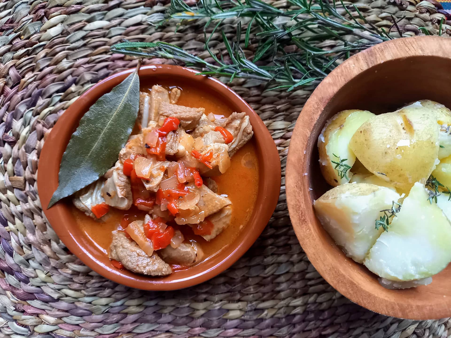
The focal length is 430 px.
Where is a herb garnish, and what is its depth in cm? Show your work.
Position in the image: (99, 137)
Endpoints: (50, 206), (139, 63)
Size in the image = √((139 − 50)² + (206 − 63)²) = 168 px
Physical size ≈ 11.2 cm
Depth = focal length × physical size ÷ size in the image = 430 × 11.2 ÷ 168 = 28.7 cm
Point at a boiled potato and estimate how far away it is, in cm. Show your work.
Position in the image: (399, 145)
Endpoints: (355, 154), (438, 137)
Size in the image = √((438 − 355)² + (154 − 137)²) = 85 px
Physical size ≈ 4.4 cm
Depth = focal length × physical size ÷ size in the image = 430 × 4.4 ÷ 85 = 22.3 cm
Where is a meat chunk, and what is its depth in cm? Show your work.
Position in the image: (136, 257)
Endpoints: (111, 242), (168, 274)
Size in the image = √((168 − 111)² + (274 − 242)²) = 65 px
Physical size ≈ 4.1 cm
Depth = focal length × physical size ÷ size in the image = 430 × 4.1 ÷ 65 = 27.1 cm
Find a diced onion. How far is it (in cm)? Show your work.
Position in the image: (140, 237)
Endpoints: (130, 223), (151, 255)
Size in the image = √((151 − 130)² + (255 − 223)²) = 38 px
Physical size ≈ 2.5 cm
Depth = focal length × physical size ÷ size in the image = 430 × 2.5 ÷ 38 = 28.3 cm
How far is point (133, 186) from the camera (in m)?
0.28
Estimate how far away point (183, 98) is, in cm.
30.4
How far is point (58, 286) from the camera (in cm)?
30.7
